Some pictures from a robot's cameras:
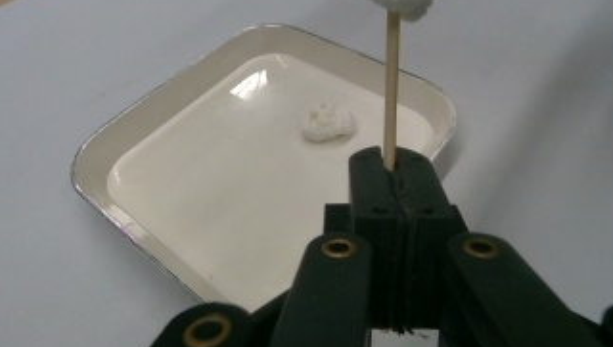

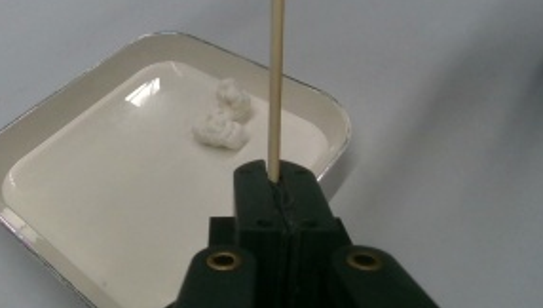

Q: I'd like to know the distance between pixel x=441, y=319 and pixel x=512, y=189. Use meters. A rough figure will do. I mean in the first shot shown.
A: Just about 0.13m.
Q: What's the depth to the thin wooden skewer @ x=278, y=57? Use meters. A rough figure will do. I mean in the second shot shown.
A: The camera is 0.11m from the thin wooden skewer @ x=278, y=57.
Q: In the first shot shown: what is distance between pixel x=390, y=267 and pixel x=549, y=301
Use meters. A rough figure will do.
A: ~0.03m
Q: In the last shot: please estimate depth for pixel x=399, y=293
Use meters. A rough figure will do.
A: That's 0.07m.
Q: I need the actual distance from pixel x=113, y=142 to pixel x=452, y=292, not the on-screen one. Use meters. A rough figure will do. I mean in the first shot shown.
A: Close to 0.20m.
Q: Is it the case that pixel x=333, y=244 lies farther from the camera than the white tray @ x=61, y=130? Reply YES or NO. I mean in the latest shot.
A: NO
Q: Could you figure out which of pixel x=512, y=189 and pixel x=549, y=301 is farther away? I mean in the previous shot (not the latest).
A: Looks like pixel x=512, y=189.
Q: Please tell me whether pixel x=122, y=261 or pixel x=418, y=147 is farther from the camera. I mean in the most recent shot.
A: Pixel x=418, y=147.
